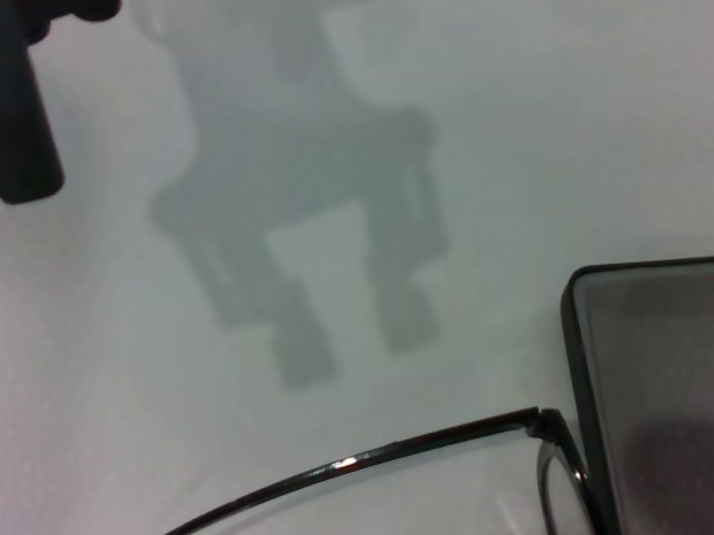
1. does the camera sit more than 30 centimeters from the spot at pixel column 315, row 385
no
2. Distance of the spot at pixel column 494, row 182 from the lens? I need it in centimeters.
26 centimeters.
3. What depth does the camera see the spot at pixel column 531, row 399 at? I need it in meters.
It's roughly 0.24 meters from the lens.
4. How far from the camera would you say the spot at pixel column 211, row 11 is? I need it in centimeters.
About 29 centimeters.
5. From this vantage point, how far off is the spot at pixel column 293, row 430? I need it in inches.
9 inches or so.
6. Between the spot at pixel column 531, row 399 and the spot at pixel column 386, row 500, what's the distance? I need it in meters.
Close to 0.05 meters.
